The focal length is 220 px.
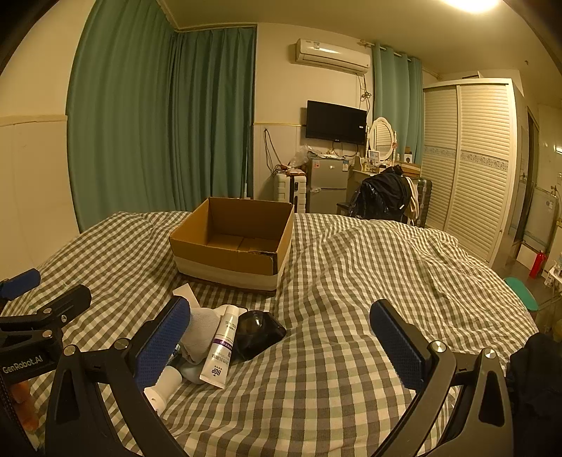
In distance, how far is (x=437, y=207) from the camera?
7.499 ft

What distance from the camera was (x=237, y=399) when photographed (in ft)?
0.524

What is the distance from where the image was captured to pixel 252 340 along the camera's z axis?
265mm

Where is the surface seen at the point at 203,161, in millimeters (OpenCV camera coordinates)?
(-860, -837, 2218)

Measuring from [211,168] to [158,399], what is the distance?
2421 millimetres

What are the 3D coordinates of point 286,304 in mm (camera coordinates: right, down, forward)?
(9, 115, 350)

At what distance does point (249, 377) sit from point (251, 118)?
7.795 ft

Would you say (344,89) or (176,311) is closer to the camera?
(176,311)

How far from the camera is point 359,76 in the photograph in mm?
2007

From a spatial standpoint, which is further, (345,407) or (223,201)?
(223,201)

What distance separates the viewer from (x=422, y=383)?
51 mm

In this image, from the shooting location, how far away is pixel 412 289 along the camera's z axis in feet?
1.282

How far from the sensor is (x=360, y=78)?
2017 mm

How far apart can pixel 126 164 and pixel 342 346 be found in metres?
1.583

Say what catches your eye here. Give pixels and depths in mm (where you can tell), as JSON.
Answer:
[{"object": "wardrobe", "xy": [467, 165]}, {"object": "black jacket", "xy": [385, 193], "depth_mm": 1347}, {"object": "white tube", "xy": [220, 348], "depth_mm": 230}, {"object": "grey-checked duvet", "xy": [369, 281], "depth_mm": 375}]

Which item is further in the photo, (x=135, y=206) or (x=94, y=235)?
(x=135, y=206)

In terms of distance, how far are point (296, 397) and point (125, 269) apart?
0.422 meters

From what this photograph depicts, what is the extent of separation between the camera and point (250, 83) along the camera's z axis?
6.275 ft
